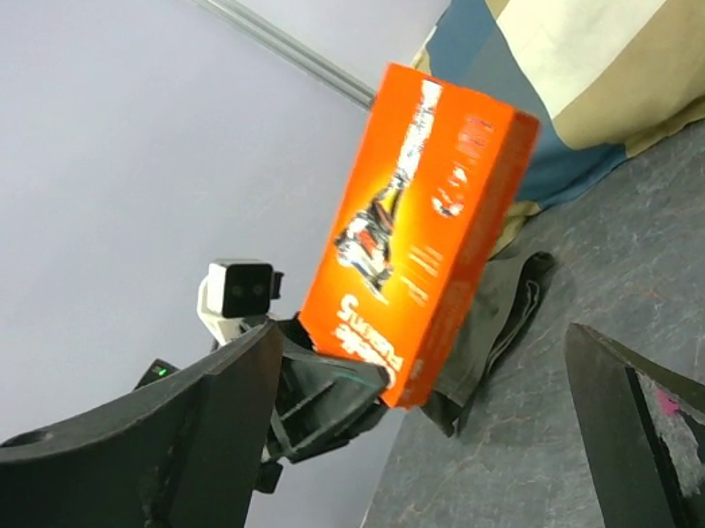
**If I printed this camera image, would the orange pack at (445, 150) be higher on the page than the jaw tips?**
Yes

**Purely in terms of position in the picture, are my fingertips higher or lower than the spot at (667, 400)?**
Higher

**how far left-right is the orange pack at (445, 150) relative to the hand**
1 cm to the right

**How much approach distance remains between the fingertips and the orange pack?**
Approximately 14 cm

